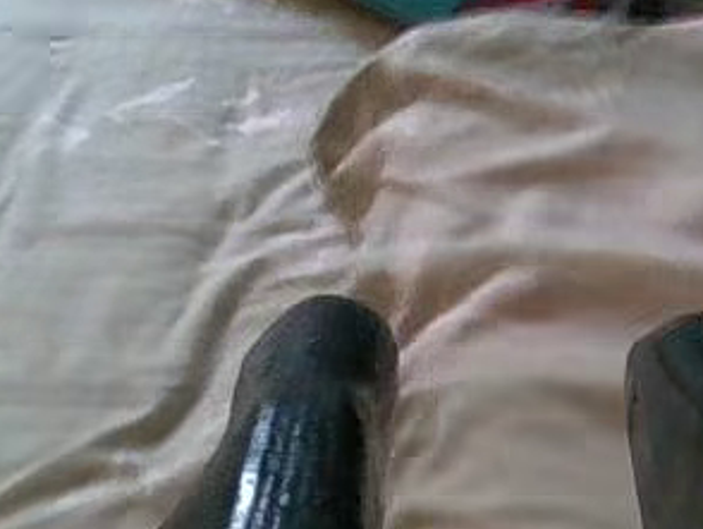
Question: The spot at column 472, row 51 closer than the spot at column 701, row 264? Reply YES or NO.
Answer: NO

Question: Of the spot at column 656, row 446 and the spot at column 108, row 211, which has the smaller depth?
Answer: spot at column 656, row 446

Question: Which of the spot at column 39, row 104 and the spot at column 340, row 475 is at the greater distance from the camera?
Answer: spot at column 39, row 104

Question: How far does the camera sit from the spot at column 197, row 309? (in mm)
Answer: 555

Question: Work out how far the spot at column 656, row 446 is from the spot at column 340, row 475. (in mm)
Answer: 36

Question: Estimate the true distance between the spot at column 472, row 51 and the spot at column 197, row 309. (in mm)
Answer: 216

